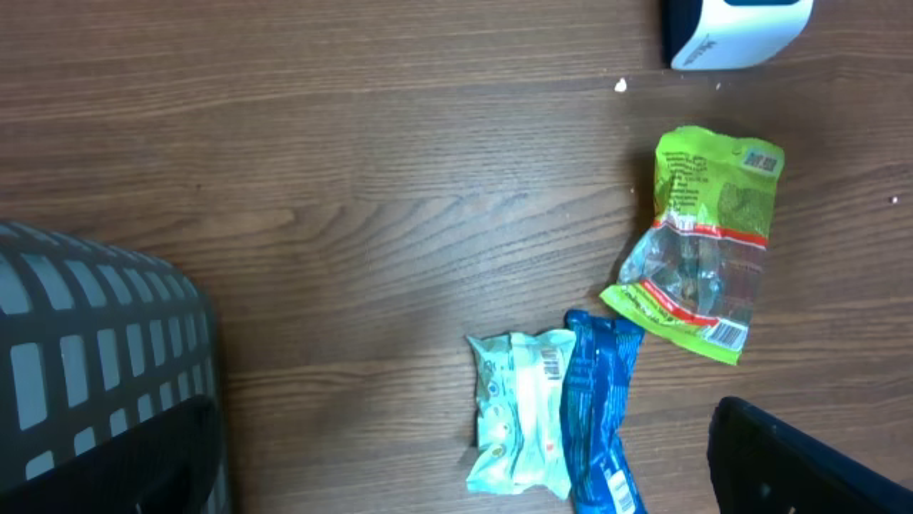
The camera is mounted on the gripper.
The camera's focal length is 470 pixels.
| claw tip to the teal packet at (521, 361) distance | 26 cm |
| sideways move to the blue packet at (601, 369) | 11 cm to the right |
| the blue packet at (601, 369) forward distance from tips along the gripper's pointing direction | 21 cm |
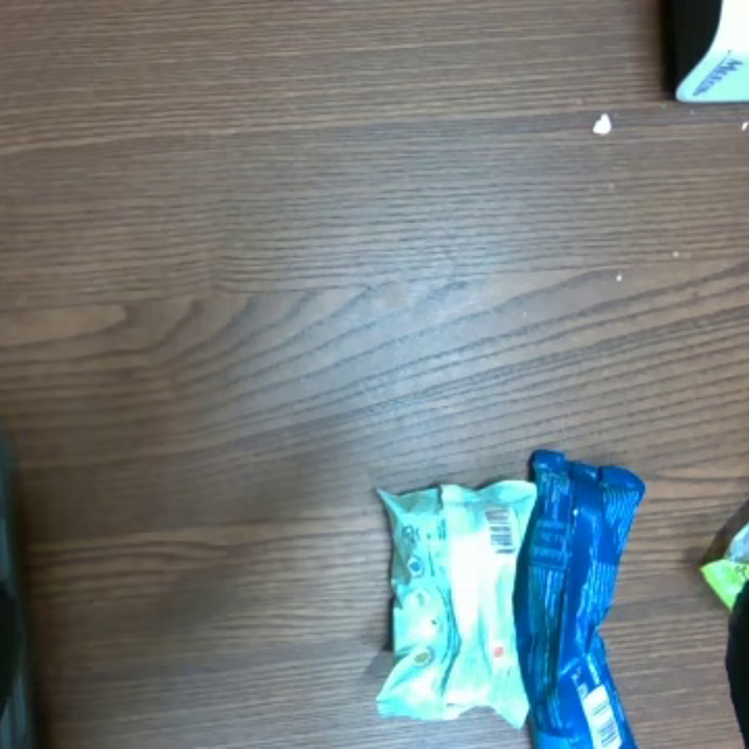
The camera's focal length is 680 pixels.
| claw tip to the blue packet at (589, 498) distance | 29 cm |
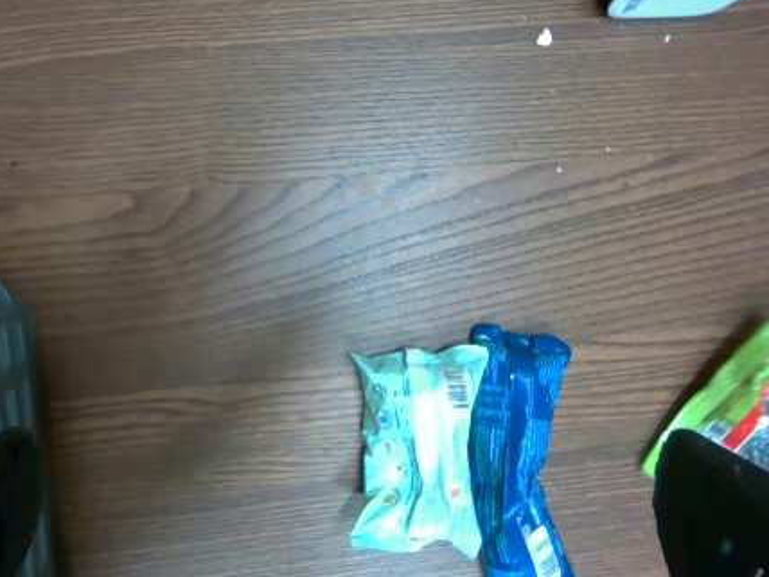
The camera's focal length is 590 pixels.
| claw tip to the teal packet at (419, 385) distance | 27 cm |
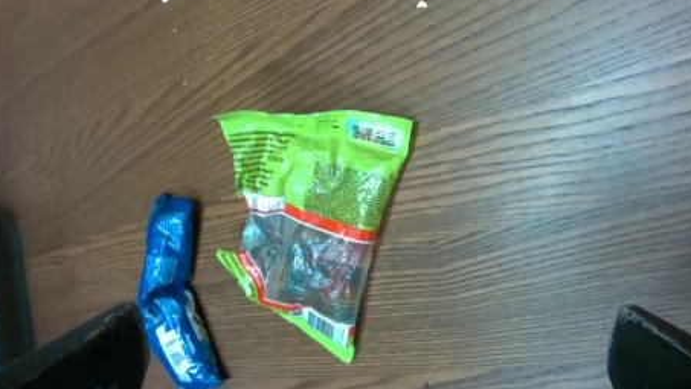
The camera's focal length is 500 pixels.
| claw tip to the blue packet at (168, 305) distance | 41 cm |
